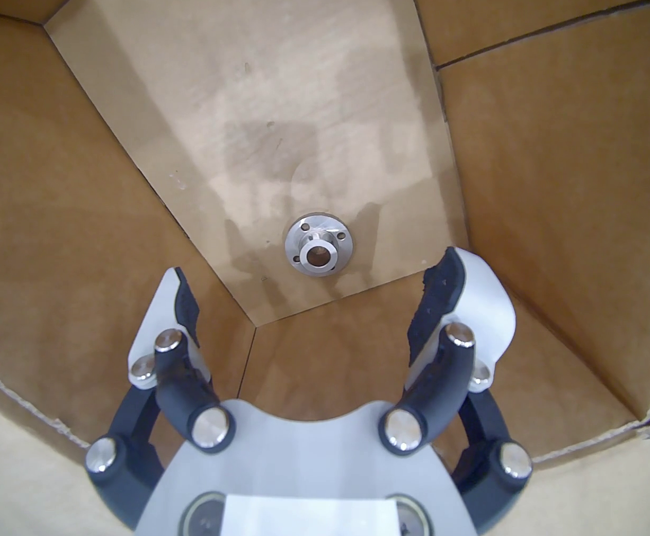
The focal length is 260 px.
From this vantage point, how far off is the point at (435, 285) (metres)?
0.099 metres.
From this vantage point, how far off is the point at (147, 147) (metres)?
0.171 metres.
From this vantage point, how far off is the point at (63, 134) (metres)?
0.129 metres.
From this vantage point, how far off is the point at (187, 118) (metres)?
0.162 metres.
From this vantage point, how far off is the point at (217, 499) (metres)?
0.050 metres.
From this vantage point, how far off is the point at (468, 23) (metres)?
0.106 metres.
